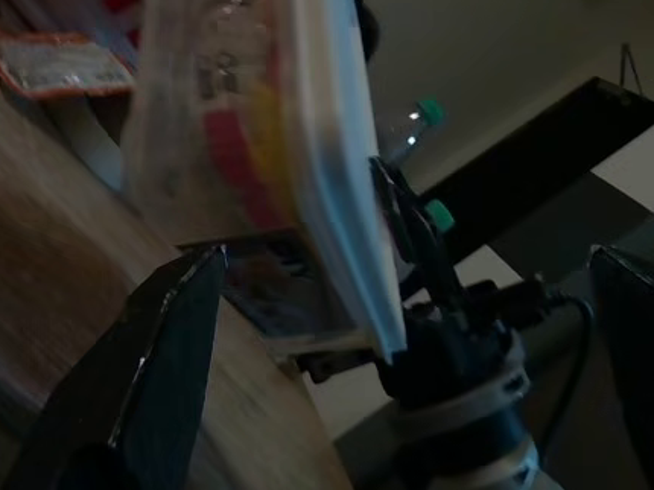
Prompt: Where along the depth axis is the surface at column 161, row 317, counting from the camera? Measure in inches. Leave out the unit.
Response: 3.4

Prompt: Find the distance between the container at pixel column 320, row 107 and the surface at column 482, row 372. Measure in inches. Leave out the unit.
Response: 6.0

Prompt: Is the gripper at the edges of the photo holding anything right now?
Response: It doesn't appear to be; its dark fingers look open.

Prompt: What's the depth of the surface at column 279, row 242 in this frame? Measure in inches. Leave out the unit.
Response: 5.8

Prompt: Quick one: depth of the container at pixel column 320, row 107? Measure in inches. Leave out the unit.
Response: 4.6

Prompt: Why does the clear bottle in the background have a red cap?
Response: Its cap is actually green.

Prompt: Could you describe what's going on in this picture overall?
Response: This is a dim, tilted view past two dark gripper fingers toward a wooden surface. A blurry, translucent box-like object with pink and yellow patches stands near the middle, and a black robotic-looking device with a cable is beside it. Green caps, a clear bottle and a long dark panel show up in the background.

